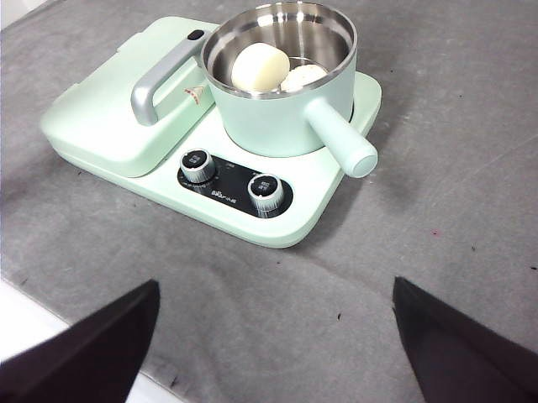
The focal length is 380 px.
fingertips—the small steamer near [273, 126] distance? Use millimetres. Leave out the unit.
266
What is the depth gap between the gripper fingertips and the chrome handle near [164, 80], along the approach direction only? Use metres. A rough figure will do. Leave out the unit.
0.32
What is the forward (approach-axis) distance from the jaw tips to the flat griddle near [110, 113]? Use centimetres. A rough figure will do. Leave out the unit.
34
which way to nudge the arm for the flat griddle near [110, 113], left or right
left
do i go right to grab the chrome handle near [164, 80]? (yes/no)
No
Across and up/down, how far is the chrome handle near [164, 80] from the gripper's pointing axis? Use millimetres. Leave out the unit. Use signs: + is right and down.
[-120, -45]
